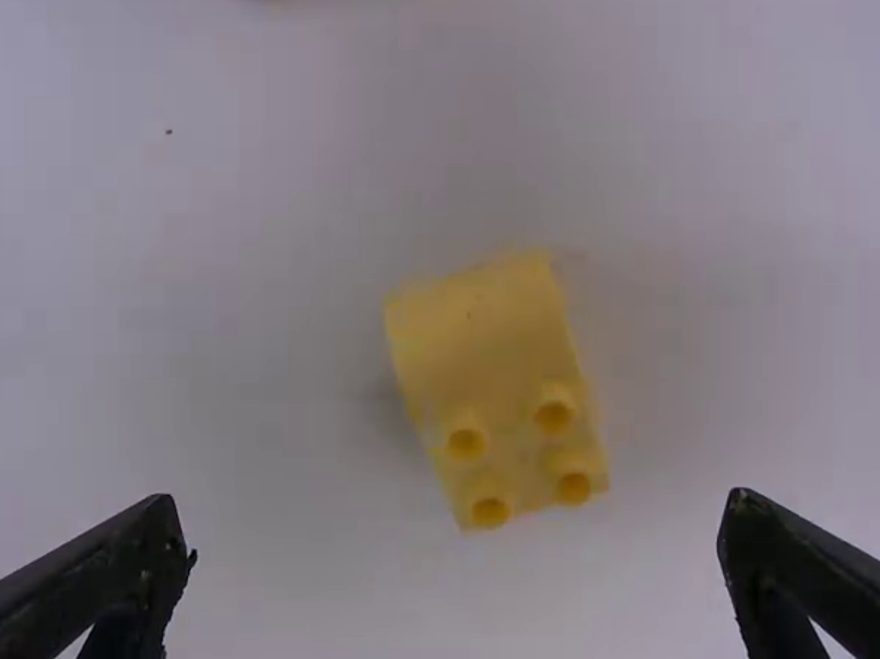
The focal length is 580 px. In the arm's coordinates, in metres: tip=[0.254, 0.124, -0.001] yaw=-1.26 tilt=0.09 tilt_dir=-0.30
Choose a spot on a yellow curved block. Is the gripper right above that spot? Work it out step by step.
Yellow curved block: at (484, 336)
Spot straight below the gripper: (449, 479)
Offset right in the image ≈ 0.006 m
Offset up in the image ≈ 0.026 m
Image right, in the arm's axes = (cos(yaw), sin(yaw)) = (cos(-1.26), sin(-1.26)) = (0.306, -0.952)
Image up, in the arm's axes = (-sin(yaw), cos(yaw)) = (0.952, 0.306)
Move = offset right × image right + offset up × image up = 0.006 × (0.306, -0.952) + 0.026 × (0.952, 0.306) = (0.027, 0.002) m
New position = tip + move = (0.254, 0.124) + (0.027, 0.002) = (0.281, 0.126) m
Distance to move = √(0.027² + 0.002²) = 0.027 m
Lined up (within 0.02 m)? 0.027 ≥ 0.02, so no
